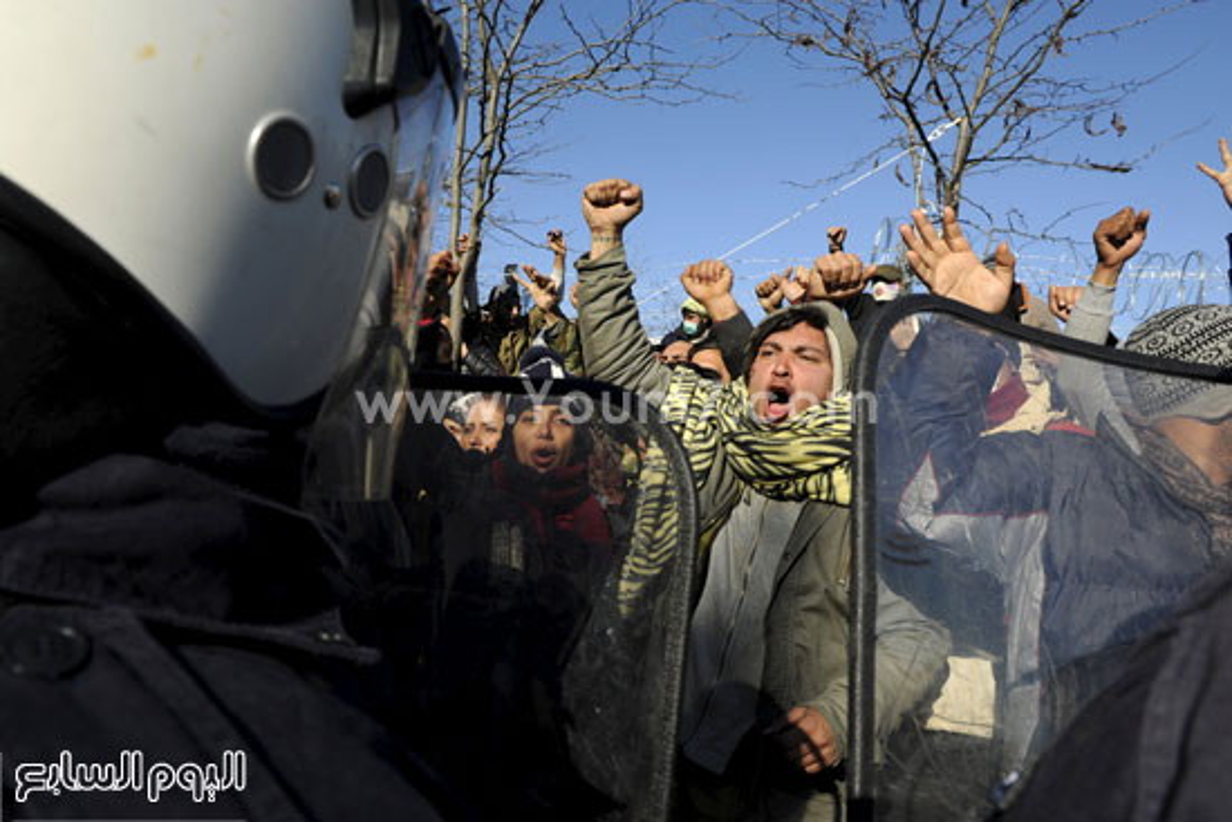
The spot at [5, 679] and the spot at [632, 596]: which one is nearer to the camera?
The spot at [5, 679] is closer.
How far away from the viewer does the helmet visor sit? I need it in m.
Estimated at 0.697 m.
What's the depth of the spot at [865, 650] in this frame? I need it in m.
Depth: 0.635 m.
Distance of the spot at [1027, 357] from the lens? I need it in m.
It's 0.694 m away.
